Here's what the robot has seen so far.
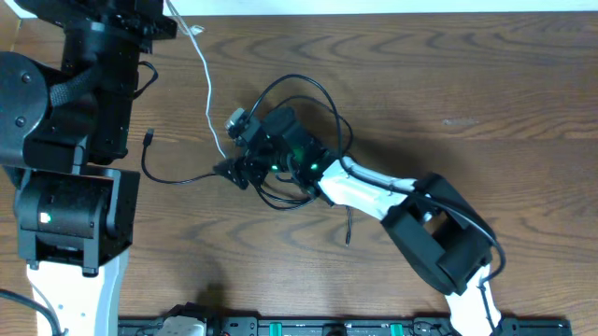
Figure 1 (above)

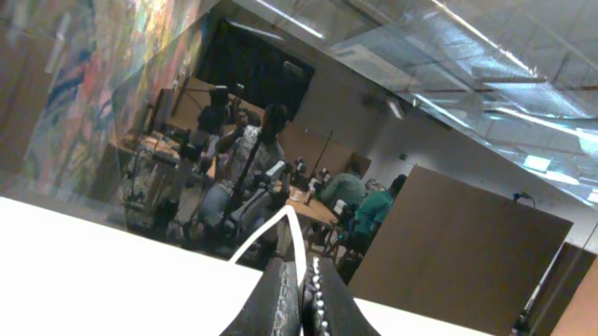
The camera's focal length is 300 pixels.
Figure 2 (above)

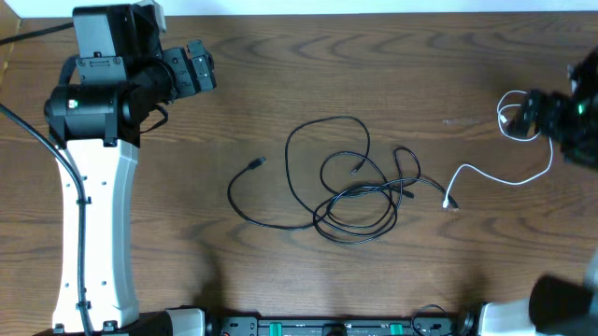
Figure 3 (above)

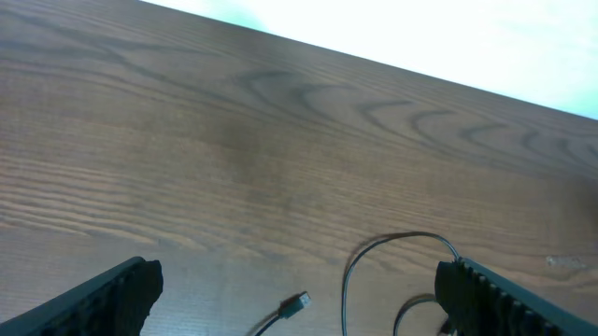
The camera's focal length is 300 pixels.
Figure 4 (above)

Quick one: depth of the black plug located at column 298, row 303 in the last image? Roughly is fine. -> Roughly 39 cm
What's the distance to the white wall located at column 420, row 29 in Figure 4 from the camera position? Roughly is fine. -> Roughly 46 cm
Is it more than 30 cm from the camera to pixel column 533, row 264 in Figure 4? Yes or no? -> Yes
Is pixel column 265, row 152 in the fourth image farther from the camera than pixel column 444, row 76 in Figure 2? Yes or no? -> No
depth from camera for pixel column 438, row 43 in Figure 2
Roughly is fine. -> Roughly 239 cm
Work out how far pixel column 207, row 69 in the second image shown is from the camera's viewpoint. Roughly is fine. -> Roughly 218 cm
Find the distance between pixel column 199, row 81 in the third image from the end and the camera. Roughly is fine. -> Roughly 212 cm
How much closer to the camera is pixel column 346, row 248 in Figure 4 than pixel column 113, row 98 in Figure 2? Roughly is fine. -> 124 cm
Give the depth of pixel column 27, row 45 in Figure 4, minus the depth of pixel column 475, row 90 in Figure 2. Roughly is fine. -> -213 cm
